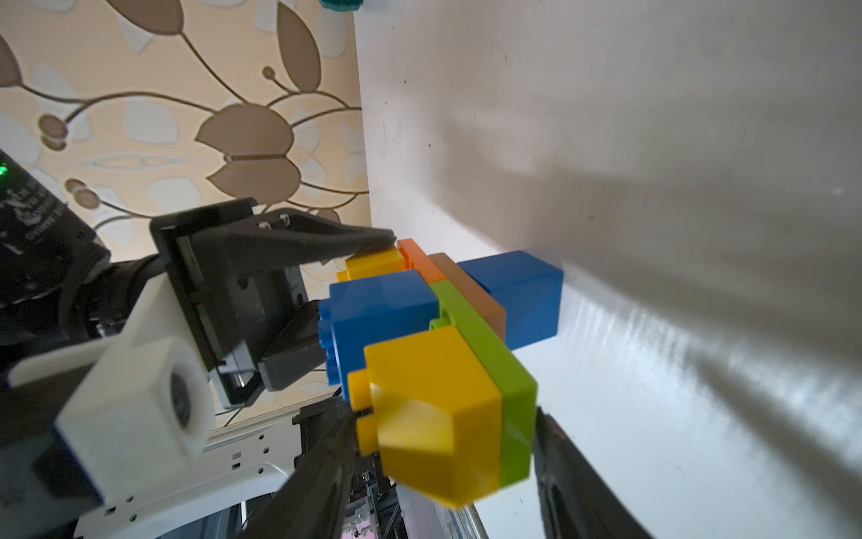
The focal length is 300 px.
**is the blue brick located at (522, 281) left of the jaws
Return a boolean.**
False

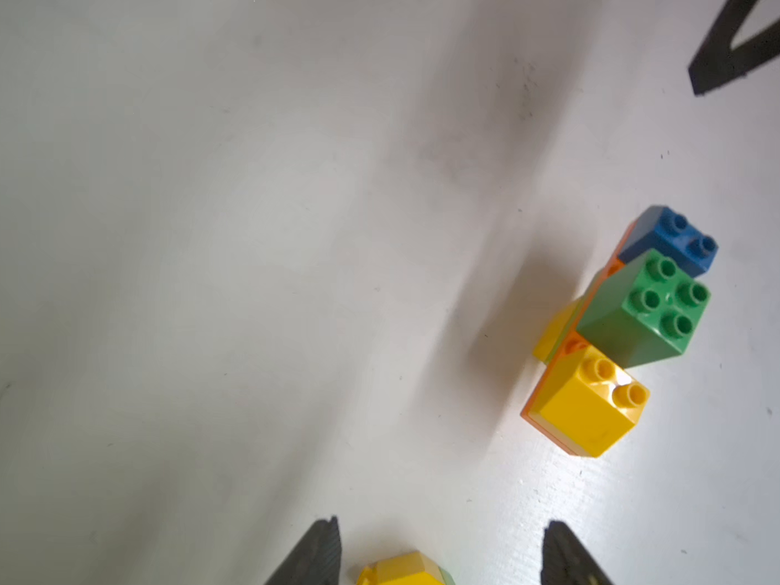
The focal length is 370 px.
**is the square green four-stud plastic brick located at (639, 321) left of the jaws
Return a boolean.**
False

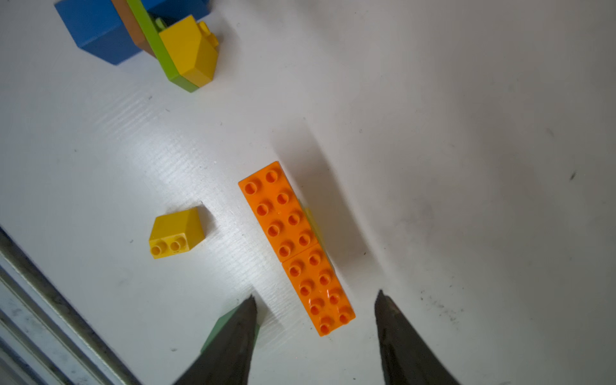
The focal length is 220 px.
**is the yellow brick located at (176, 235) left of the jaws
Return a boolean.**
True

